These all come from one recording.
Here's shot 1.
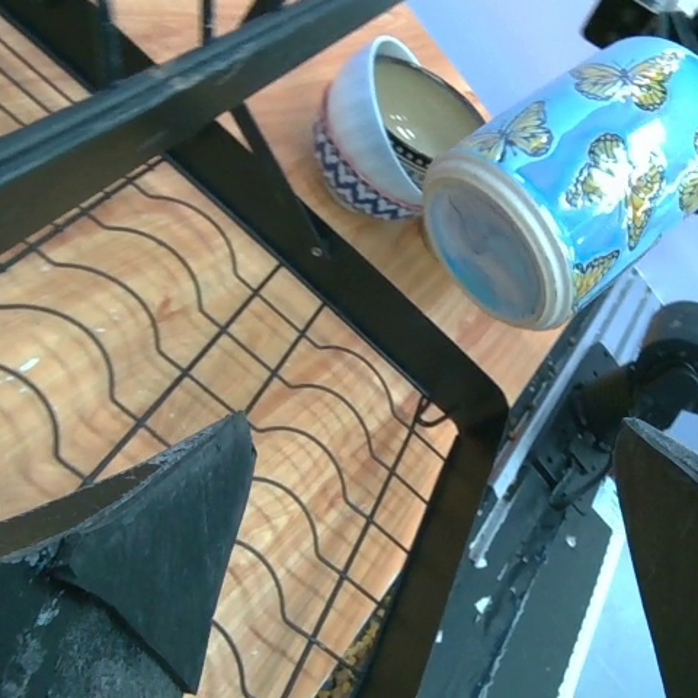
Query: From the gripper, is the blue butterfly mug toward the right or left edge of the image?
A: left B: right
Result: B
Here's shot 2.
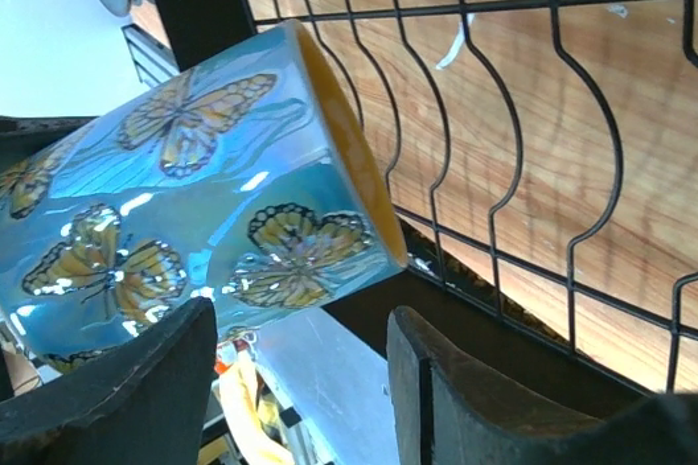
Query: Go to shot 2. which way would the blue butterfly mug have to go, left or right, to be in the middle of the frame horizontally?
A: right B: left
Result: A
